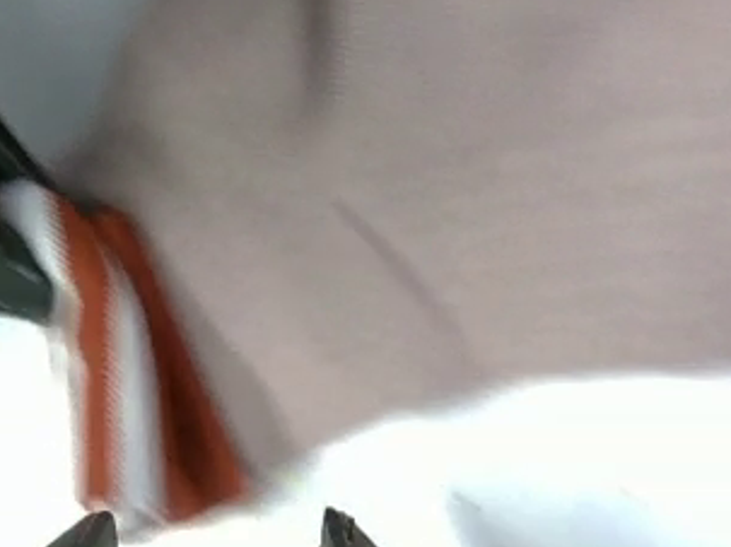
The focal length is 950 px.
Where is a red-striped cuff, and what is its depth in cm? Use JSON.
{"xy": [150, 437], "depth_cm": 17.8}
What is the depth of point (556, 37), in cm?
14.9
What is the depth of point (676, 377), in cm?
15.8
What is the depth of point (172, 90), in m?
0.189
